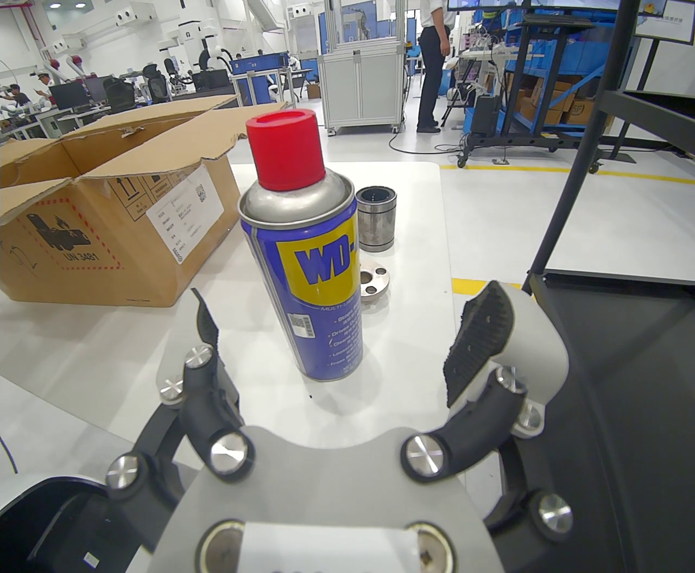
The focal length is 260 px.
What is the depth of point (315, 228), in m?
0.123
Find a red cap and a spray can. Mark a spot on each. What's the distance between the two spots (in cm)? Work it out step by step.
Red cap: at (285, 144), depth ≈ 11.0 cm
Spray can: at (297, 214), depth ≈ 12.0 cm
Gap across the image ≈ 2.8 cm
Depth gap = 12.0 - 11.0 = 1.0 cm
Total distance = √(gap across the image² + depth gap²) = √(2.8² + 1.0²) = 3.0 cm
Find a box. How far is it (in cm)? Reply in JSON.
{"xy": [126, 231], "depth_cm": 24.8}
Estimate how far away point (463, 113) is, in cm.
354.8
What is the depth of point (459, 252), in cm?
130.3
